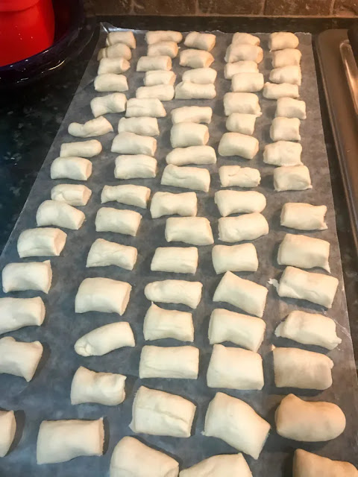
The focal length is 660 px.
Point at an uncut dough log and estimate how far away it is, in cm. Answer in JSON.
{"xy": [309, 419], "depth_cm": 38.3}
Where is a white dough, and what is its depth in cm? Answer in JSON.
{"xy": [68, 440], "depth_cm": 38.6}
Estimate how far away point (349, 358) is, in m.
0.412
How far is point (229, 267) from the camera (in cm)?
45.2
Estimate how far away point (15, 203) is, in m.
0.497
